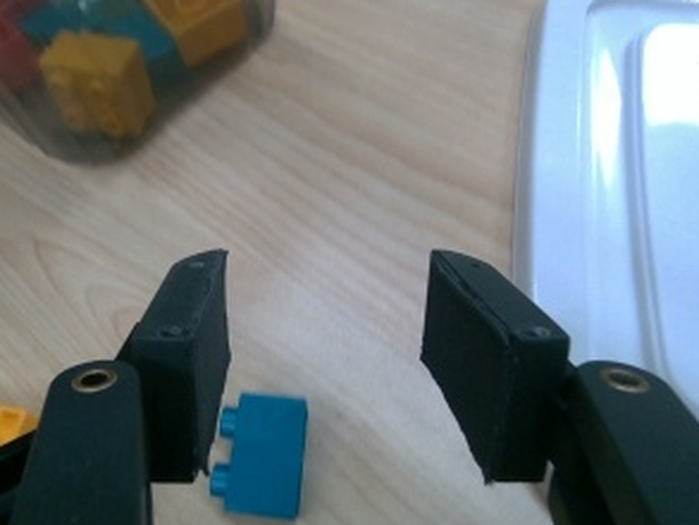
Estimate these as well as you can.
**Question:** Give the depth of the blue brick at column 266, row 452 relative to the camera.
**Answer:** 5.5 in

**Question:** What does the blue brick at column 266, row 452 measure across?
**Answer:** 0.8 in

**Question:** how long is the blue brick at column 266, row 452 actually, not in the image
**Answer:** 1.2 in

